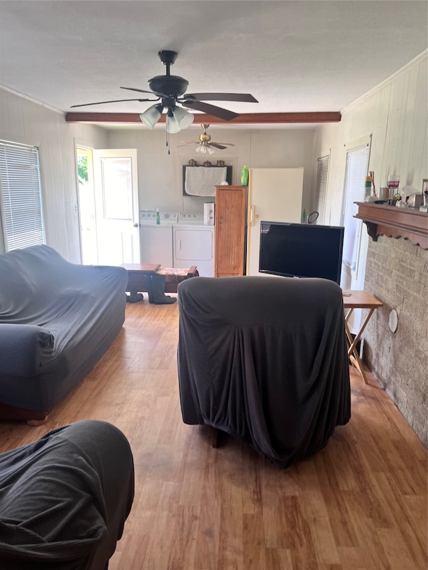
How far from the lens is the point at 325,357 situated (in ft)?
6.19

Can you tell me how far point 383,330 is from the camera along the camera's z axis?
2891mm

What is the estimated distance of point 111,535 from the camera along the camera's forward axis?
3.68 feet

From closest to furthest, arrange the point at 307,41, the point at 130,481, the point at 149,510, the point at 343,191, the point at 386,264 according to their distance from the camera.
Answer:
the point at 130,481
the point at 149,510
the point at 307,41
the point at 386,264
the point at 343,191

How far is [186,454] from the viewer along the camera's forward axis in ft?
7.14

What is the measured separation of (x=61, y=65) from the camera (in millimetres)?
2873

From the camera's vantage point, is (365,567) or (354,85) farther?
(354,85)

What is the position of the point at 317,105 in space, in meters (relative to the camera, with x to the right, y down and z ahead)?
(1.08, -1.87, 4.14)

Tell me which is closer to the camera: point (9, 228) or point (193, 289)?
point (193, 289)

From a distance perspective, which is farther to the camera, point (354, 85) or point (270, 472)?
point (354, 85)

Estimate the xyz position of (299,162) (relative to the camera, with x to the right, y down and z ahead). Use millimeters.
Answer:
(1355, -1941, 6262)

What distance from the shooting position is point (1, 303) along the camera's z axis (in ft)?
9.38

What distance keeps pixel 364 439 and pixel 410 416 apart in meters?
0.36

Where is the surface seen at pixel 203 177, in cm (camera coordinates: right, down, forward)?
(-17, -174, 640)

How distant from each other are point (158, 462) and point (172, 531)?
46 centimetres

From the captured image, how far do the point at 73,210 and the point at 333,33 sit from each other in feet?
12.5

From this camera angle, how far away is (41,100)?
4.06 meters

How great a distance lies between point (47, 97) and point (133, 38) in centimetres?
201

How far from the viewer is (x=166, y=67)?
2.59 metres

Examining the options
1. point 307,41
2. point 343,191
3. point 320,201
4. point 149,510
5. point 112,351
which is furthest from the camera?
point 320,201

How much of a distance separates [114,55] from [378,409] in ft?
9.57

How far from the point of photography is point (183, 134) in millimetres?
6281

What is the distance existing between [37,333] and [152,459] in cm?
97
